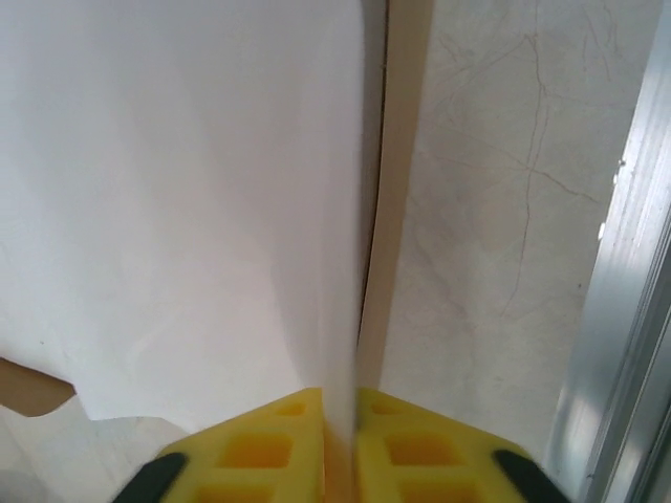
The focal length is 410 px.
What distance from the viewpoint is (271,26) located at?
121mm

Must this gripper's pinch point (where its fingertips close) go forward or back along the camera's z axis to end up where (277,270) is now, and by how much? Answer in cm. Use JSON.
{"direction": "forward", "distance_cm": 5.2}

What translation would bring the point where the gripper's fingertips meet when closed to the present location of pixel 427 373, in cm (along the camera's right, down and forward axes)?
(3.8, 1.4, 7.6)

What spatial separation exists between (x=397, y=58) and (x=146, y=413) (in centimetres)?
18.1

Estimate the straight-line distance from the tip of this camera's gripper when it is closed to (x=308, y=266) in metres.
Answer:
0.060

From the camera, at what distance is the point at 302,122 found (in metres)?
0.129

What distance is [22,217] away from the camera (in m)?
0.166

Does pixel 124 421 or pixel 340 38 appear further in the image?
pixel 124 421

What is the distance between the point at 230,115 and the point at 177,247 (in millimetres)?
50

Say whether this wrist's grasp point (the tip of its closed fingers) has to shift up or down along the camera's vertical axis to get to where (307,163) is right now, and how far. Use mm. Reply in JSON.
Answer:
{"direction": "up", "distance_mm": 64}

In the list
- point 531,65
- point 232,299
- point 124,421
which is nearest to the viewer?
point 531,65

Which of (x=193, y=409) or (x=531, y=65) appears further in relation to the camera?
(x=193, y=409)

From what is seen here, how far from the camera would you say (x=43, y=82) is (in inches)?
5.42

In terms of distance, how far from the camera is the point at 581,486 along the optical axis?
6.50 inches

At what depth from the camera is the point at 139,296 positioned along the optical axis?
0.158m

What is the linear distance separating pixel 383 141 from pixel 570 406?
120 mm

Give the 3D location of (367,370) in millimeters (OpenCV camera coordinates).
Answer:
(16, 52, 181)

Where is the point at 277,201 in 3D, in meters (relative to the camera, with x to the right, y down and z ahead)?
(-0.018, -0.017, 0.137)

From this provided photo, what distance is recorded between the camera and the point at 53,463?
13.14 inches

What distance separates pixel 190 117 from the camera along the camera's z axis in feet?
0.435

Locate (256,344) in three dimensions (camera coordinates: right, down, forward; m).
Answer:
(-0.028, 0.034, 0.155)

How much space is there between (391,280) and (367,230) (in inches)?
0.88

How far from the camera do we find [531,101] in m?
0.123

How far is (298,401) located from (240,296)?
0.075 meters

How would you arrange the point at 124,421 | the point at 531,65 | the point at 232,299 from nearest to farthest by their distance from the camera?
the point at 531,65 < the point at 232,299 < the point at 124,421

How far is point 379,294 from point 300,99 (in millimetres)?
80

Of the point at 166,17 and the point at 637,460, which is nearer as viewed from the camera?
the point at 166,17
